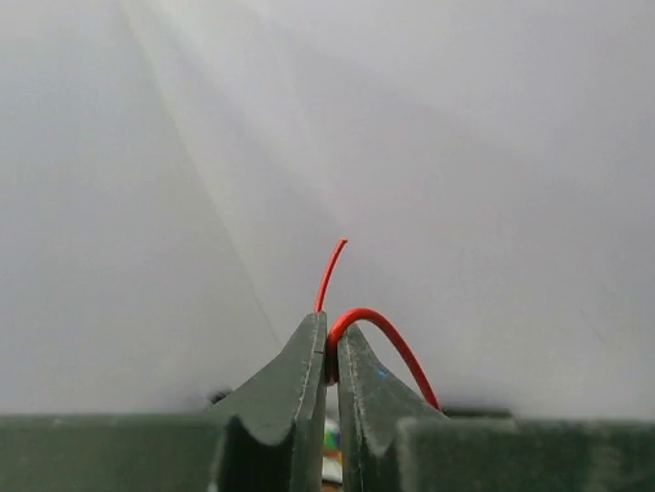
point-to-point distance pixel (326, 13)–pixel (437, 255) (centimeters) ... 37.3
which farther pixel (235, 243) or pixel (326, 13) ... pixel (235, 243)
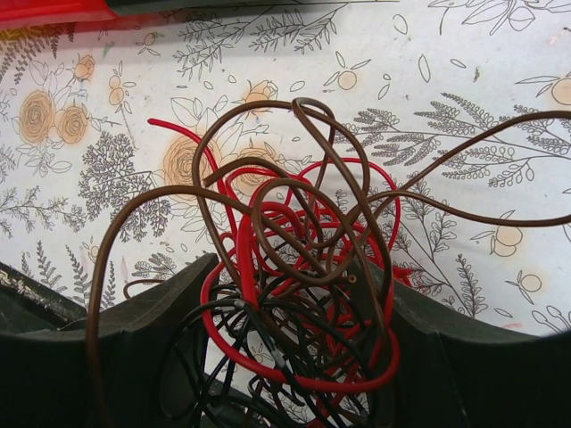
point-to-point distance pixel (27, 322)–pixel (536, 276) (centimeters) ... 31.8
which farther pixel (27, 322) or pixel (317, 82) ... pixel (27, 322)
